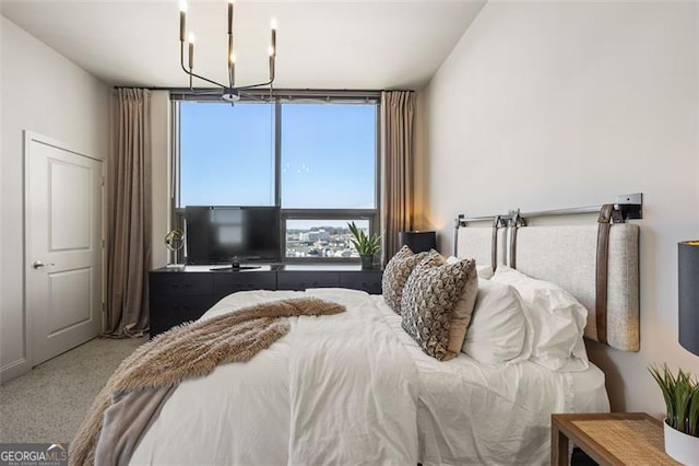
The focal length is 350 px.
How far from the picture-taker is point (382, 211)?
4.05m

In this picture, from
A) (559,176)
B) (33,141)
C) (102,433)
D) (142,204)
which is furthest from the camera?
(142,204)

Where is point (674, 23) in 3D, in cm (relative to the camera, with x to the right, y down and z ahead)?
(108, -70, 116)

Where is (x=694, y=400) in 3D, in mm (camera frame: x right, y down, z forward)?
(864, 420, 872)

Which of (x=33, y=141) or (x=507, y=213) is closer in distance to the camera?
(x=507, y=213)

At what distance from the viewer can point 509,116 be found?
2.21 meters

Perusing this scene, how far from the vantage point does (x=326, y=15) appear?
2666 millimetres

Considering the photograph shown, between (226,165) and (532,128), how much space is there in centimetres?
336

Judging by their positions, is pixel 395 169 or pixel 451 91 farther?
pixel 395 169

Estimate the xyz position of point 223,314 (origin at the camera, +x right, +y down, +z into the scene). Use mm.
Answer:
(-683, 440, 1883)

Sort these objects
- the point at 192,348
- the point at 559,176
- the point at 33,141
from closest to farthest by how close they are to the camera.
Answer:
the point at 192,348
the point at 559,176
the point at 33,141

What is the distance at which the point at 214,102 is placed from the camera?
413cm

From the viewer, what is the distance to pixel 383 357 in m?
1.34

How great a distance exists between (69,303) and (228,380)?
323cm

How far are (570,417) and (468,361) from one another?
1.20 ft

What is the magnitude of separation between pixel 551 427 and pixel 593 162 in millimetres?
1086

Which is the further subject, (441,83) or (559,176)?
(441,83)

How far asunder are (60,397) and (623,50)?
12.5 feet

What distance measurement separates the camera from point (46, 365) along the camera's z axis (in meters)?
3.06

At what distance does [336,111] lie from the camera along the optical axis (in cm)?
421

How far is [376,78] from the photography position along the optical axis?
12.3 feet

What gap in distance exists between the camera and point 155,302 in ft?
11.3

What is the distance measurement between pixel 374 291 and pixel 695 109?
2.81 m
